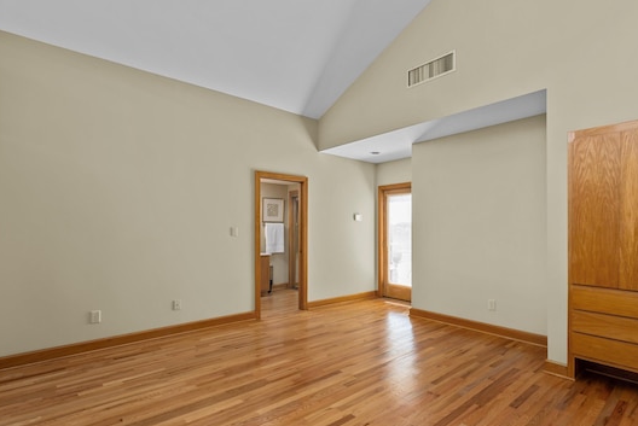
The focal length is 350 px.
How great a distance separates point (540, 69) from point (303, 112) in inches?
132

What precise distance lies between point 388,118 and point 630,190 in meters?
2.69

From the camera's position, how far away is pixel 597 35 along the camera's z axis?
280cm

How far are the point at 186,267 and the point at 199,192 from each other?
0.97m

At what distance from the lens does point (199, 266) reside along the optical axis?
455 centimetres

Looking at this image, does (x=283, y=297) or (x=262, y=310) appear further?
(x=283, y=297)

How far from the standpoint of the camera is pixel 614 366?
2.58 metres

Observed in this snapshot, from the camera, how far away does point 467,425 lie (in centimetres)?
217

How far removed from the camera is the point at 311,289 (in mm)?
5632

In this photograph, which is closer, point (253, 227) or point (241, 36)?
point (241, 36)

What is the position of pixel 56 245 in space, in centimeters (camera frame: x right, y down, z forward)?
(-265, 34, 363)

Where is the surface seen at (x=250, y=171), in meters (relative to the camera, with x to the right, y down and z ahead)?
(-0.96, -0.58, 5.03)

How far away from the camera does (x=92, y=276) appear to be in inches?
150

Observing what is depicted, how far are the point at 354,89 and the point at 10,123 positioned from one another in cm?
393

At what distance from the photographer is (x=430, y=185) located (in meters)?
4.96

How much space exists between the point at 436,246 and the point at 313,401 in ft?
9.87

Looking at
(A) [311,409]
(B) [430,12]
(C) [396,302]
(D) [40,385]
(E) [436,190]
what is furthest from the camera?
(C) [396,302]

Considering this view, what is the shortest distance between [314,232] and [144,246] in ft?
8.28

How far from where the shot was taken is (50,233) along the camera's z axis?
360cm

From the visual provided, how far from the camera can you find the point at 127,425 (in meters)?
2.33

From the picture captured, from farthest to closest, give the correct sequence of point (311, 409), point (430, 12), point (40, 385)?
point (430, 12) → point (40, 385) → point (311, 409)

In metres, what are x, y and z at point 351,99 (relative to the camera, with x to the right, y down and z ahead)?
(0.48, -1.67, 5.18)
